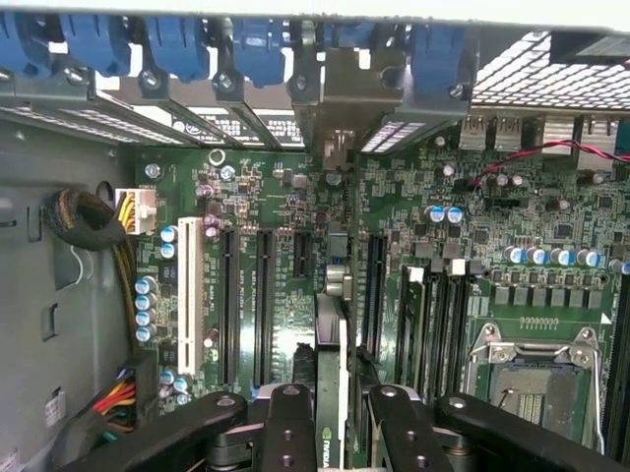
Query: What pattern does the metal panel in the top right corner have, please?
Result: A grid of small holes
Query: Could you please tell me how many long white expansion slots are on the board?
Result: There is one long white expansion slot.
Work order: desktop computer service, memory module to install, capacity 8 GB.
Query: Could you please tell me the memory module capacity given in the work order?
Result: 8 GB
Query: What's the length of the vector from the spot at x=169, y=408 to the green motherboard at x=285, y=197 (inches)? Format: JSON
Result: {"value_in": 5.6}
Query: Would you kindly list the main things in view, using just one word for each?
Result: Motherboard, slots, cables, capacitors, socket, gripper, case
